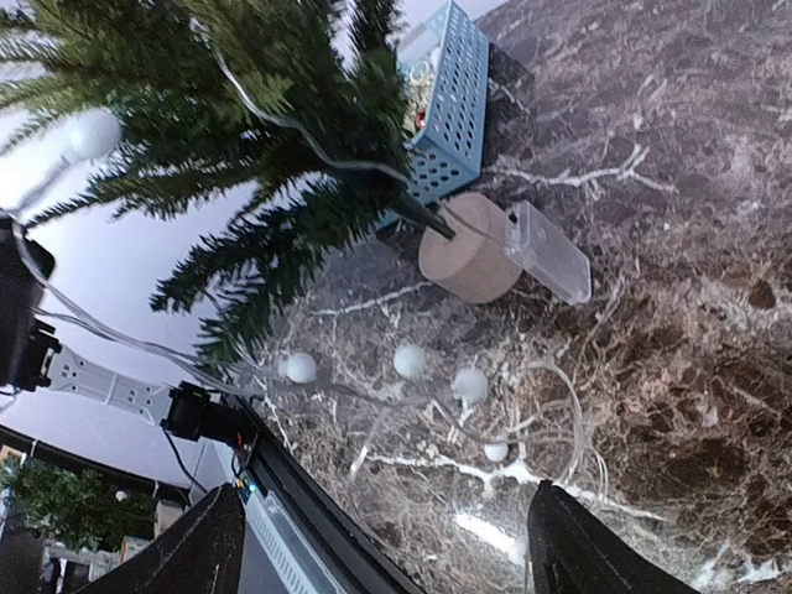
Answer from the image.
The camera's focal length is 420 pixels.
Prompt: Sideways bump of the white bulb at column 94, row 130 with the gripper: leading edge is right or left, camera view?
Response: left

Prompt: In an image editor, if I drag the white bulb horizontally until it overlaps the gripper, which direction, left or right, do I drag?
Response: right

